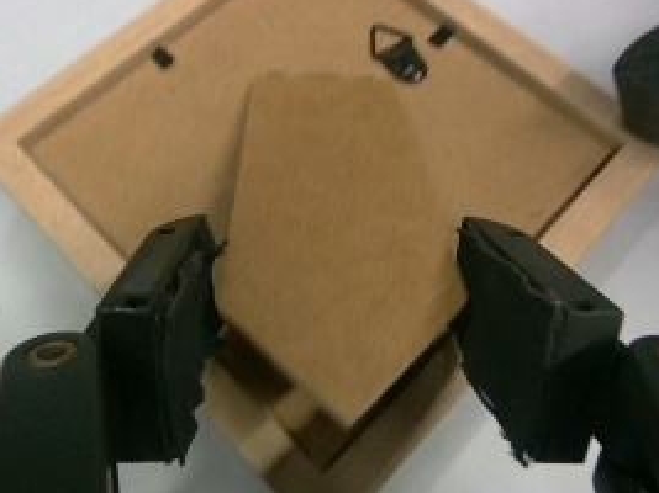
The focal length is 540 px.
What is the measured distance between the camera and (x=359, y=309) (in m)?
0.09

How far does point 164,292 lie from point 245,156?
39 millimetres

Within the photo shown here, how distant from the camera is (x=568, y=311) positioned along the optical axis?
69 mm

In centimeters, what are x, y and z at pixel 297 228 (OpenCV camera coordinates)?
(-0.6, -0.3, 9.4)

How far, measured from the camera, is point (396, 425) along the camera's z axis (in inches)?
4.18

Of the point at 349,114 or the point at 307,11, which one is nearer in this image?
the point at 349,114

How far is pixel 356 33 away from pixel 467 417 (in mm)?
103

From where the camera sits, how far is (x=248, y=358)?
0.323 feet

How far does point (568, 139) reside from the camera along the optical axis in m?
0.13

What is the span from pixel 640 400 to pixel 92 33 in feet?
0.58

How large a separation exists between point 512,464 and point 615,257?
0.210 ft

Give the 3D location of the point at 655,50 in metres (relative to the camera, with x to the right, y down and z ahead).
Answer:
(0.065, -0.039, 0.112)

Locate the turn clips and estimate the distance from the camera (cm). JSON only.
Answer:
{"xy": [164, 55], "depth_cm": 13.5}

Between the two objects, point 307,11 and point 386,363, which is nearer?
point 386,363

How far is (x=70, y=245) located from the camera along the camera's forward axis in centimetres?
11.3

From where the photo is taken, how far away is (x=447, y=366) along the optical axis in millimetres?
102

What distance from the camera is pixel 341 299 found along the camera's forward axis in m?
0.09

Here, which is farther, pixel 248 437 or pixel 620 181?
pixel 620 181

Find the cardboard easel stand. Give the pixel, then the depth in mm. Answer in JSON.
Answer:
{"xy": [334, 252], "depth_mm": 92}
